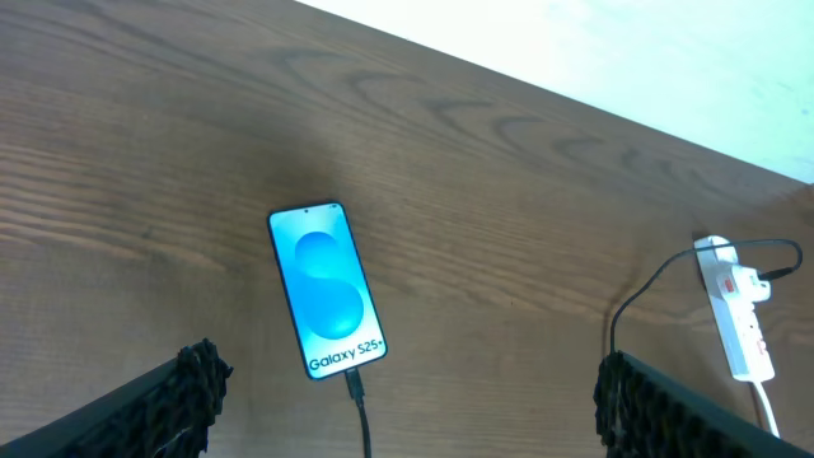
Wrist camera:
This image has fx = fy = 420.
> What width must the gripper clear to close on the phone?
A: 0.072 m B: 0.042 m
A
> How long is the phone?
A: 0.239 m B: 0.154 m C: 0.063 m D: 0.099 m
B
